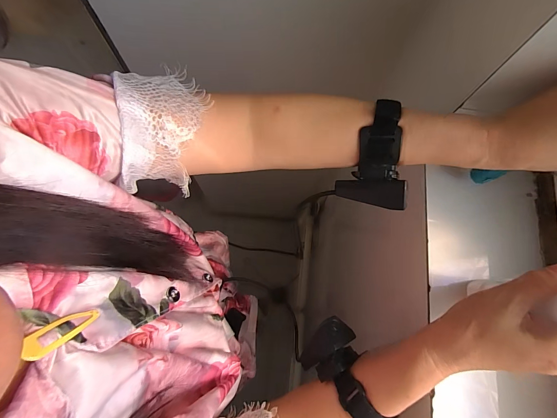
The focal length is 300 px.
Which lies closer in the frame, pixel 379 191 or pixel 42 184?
pixel 42 184

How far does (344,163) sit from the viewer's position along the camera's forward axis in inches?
11.63

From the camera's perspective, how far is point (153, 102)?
0.229 metres

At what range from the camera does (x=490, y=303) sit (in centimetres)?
23.0

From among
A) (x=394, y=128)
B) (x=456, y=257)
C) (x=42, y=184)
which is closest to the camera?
(x=42, y=184)

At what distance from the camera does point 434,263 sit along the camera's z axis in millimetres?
335

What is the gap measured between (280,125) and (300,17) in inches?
18.14

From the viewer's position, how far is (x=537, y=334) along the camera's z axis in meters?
0.211

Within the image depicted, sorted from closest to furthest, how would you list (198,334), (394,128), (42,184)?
(42,184), (394,128), (198,334)

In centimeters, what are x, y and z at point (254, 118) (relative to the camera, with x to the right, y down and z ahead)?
(-2.2, -8.4, 27.7)

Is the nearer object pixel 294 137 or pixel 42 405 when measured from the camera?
pixel 42 405

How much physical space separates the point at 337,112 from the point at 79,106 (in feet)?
0.651

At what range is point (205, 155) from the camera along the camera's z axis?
264mm

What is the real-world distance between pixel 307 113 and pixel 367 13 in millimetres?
476

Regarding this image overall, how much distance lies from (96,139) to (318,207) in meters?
0.954

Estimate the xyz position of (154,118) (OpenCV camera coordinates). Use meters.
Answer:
(-0.092, -0.068, 0.224)

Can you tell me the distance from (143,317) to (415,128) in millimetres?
268

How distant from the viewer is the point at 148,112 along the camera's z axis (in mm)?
223

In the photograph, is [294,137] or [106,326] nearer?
[106,326]

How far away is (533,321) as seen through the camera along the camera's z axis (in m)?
0.221

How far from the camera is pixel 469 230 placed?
0.348 metres

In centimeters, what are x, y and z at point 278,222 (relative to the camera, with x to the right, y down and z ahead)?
(0.0, 6.4, 142.0)

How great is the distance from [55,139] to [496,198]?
0.433 meters
